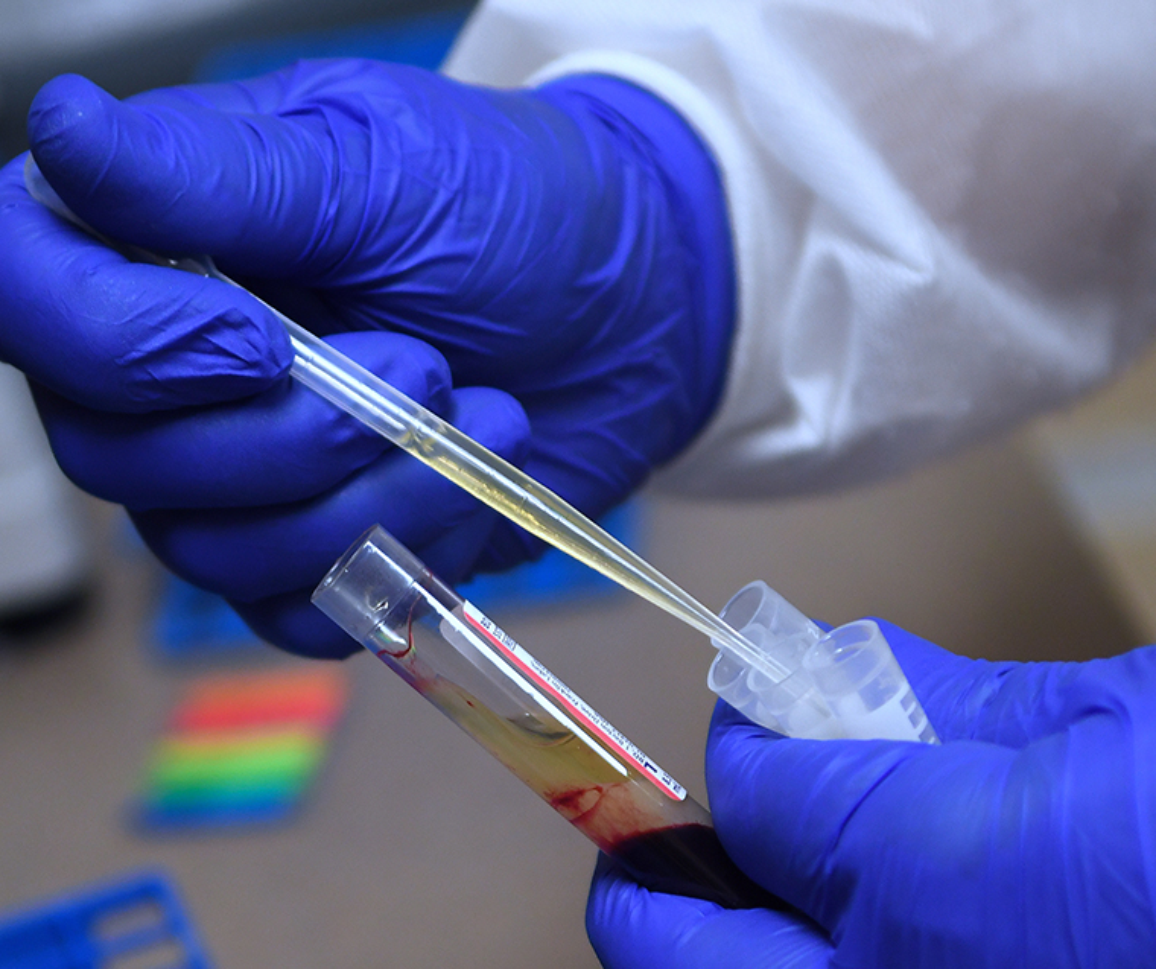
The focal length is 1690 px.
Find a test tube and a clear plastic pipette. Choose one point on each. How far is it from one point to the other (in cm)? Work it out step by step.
Test tube: at (528, 723), depth ≈ 26.5 cm
Clear plastic pipette: at (457, 454), depth ≈ 28.4 cm
Offset across the image ≈ 4.4 cm
Depth offset = 28.4 − 26.5 = 1.9 cm
Total distance = √(offset across the image² + depth offset²) = √(4.4² + 1.9²) = 4.8 cm
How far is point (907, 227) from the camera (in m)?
0.348
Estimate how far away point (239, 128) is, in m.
0.284
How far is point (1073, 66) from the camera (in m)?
0.337
